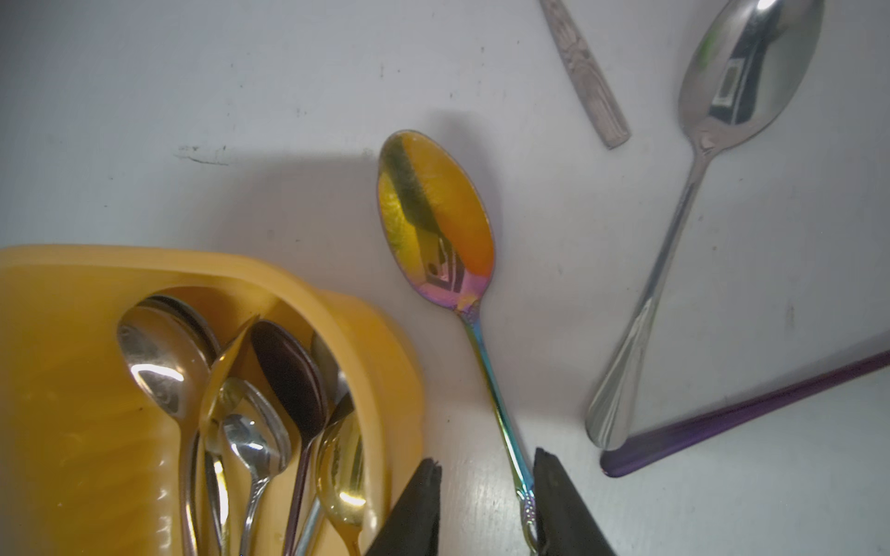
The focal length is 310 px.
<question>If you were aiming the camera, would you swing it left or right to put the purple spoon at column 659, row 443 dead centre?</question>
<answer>right</answer>
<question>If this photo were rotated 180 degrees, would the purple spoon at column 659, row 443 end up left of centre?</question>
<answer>yes</answer>
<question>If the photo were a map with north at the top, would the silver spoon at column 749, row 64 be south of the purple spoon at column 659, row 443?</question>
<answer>no</answer>
